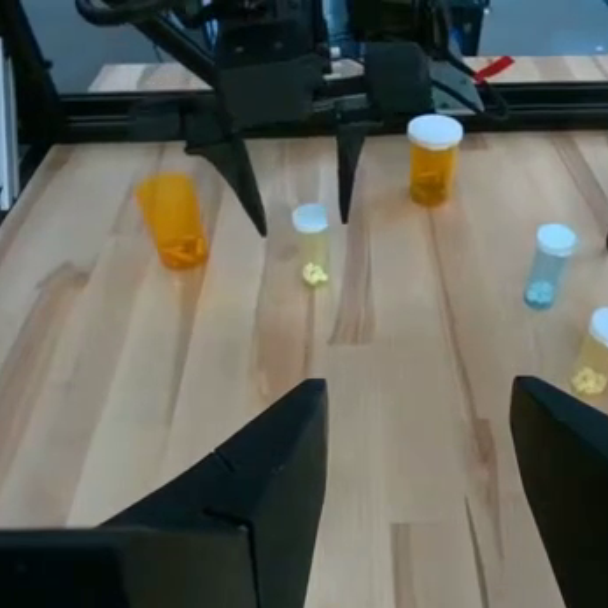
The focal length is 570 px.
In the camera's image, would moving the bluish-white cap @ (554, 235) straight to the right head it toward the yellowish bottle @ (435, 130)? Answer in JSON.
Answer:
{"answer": "no"}
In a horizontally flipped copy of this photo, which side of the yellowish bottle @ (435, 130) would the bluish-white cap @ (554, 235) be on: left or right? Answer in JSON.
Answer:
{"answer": "left"}
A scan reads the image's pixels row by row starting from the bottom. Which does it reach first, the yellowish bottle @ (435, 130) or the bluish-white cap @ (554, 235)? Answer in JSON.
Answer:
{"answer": "the bluish-white cap"}
